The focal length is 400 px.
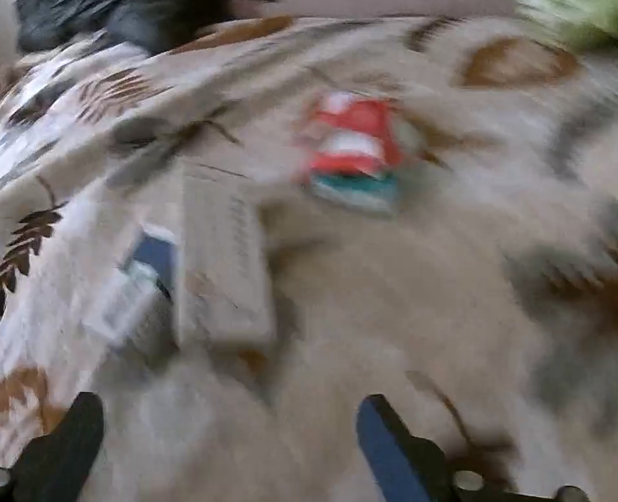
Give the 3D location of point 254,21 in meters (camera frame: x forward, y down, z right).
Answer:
(0.472, -0.310, -0.058)

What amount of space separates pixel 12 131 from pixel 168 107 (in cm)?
34.3

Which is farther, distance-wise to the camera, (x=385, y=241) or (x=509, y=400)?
(x=385, y=241)

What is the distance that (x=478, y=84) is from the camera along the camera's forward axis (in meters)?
0.311

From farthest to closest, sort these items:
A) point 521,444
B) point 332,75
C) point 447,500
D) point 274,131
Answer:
point 332,75
point 274,131
point 521,444
point 447,500

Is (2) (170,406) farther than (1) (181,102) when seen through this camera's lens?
No

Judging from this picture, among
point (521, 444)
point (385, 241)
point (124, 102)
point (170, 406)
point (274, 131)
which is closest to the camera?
point (521, 444)

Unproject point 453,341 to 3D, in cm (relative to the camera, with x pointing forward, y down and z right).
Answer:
(18.4, 4.2, 7.2)

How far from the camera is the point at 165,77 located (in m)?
0.435

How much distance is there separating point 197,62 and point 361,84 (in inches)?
8.69

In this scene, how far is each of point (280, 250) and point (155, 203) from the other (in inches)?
4.48

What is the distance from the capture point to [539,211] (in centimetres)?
22.0

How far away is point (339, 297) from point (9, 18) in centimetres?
113.7

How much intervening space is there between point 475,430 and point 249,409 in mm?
108

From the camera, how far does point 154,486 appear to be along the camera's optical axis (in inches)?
6.20

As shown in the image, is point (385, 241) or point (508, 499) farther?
point (385, 241)

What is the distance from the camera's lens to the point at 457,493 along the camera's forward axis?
69mm

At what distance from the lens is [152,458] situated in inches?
6.61

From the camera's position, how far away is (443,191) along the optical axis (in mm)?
245

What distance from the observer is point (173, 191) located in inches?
11.43

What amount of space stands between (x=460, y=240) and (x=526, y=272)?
4.3 cm

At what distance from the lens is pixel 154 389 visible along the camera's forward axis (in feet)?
0.640

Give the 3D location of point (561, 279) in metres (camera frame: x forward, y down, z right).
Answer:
(0.191, 0.012, 0.142)
